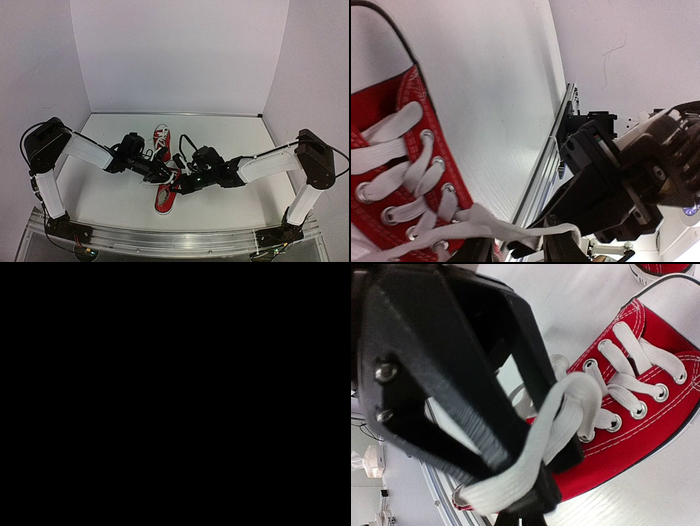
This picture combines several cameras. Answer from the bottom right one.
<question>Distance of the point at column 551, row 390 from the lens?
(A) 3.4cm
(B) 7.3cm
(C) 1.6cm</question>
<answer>B</answer>
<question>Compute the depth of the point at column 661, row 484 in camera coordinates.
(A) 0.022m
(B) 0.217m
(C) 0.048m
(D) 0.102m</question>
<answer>D</answer>
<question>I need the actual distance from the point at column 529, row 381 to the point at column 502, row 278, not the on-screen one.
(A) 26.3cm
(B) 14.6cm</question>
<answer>A</answer>
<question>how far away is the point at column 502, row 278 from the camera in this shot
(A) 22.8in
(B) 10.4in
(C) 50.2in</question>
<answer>B</answer>
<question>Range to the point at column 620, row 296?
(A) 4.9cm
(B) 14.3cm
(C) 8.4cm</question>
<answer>B</answer>
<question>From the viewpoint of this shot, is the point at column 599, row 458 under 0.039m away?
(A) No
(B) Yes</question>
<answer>A</answer>
